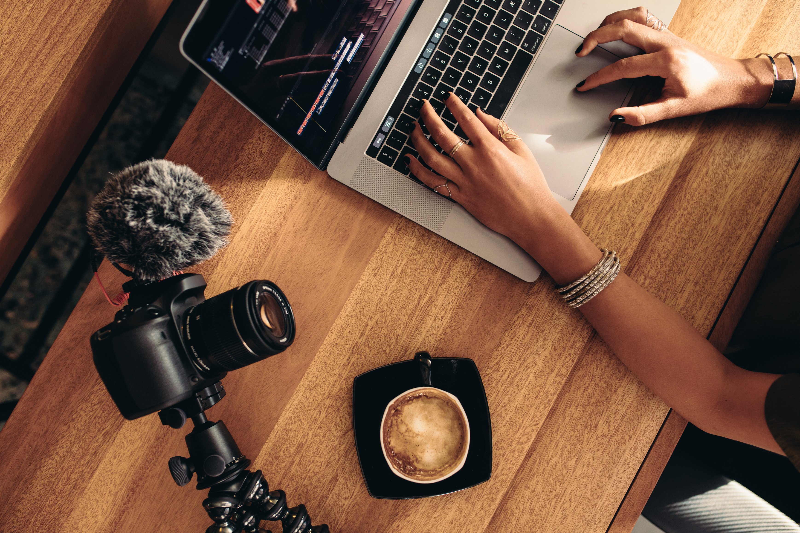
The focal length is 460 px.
Query: Measure how far the coffee cup at (x=425, y=431) and the black square saucer at (x=394, y=386) are from each other. [meters] No need to be exact.
Result: 0.05
Query: Measure how far the furry microphone windscreen at (x=158, y=220) and the camera lens zoom ring at (x=223, y=334) are from each other. [meters] No need to be exact.
Result: 0.10
Query: Measure how far the camera lens at (x=239, y=327) and the dslr camera at (x=186, y=343) are from each other. [meters] No need to be exact.
Result: 0.06
Query: Measure how far point (x=505, y=139) and point (x=307, y=87) are from each other. [meters] No need to be exact.
Result: 0.19
Query: Measure how far point (x=668, y=375) and point (x=717, y=26) are from each other. [meters] No need to be exact.
Result: 0.36
